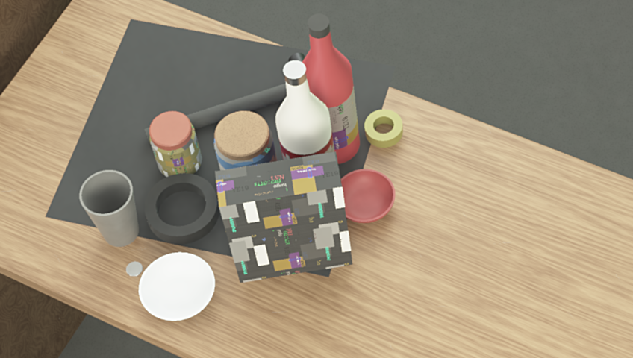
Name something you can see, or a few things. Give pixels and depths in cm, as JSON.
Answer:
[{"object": "cup", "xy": [109, 200], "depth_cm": 224.3}]

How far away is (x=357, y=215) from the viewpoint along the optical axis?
2240 millimetres

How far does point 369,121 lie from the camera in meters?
2.31

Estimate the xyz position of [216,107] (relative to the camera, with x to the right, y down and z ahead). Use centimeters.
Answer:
(-15.6, -11.2, 234.4)

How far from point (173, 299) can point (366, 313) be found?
282 mm

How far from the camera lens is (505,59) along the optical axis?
11.218ft

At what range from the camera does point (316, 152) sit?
2.13 m

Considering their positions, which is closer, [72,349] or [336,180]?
[336,180]

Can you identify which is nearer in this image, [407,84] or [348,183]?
[348,183]

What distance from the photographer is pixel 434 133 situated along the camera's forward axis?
7.584ft

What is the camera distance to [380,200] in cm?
225.2

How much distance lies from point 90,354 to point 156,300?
96.9 centimetres

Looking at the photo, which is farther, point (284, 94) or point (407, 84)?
point (407, 84)

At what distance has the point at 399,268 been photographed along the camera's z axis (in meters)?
2.19

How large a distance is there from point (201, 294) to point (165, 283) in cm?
5.8

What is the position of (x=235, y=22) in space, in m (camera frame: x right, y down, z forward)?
(-0.190, -0.366, 3.542)

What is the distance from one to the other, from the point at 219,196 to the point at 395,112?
16.53 inches

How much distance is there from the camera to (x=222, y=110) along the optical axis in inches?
92.09
